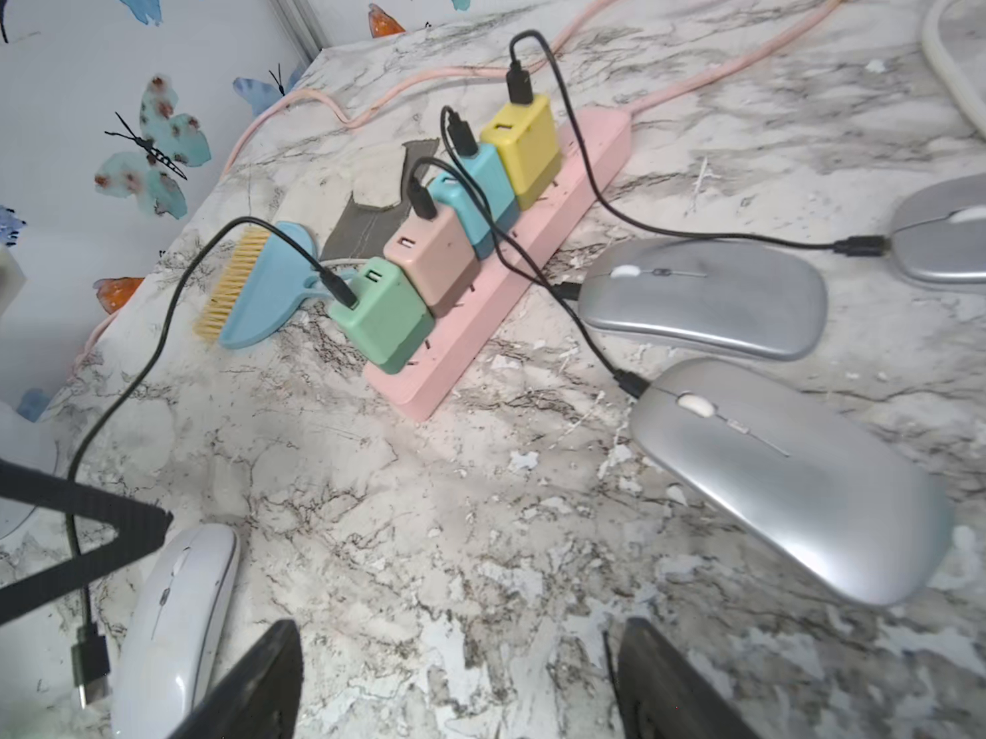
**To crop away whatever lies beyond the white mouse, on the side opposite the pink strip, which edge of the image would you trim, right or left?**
Left

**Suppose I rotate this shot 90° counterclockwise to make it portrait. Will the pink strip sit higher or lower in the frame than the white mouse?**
Higher

